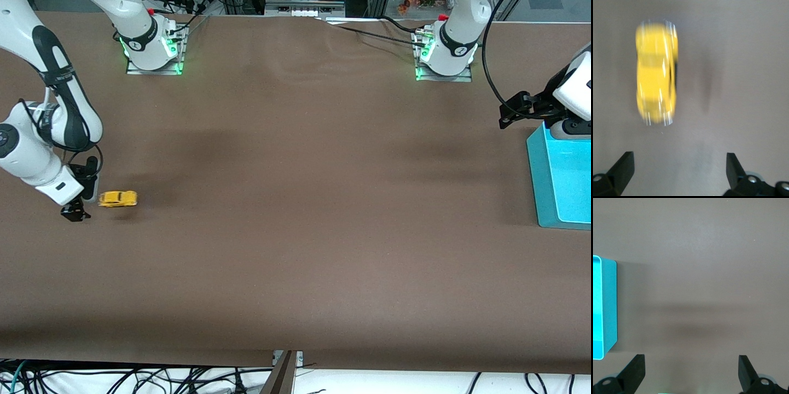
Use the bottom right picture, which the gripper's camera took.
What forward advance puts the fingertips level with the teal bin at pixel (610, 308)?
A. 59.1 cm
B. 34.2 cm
B
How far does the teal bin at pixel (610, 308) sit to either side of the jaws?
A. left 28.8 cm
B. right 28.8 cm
A
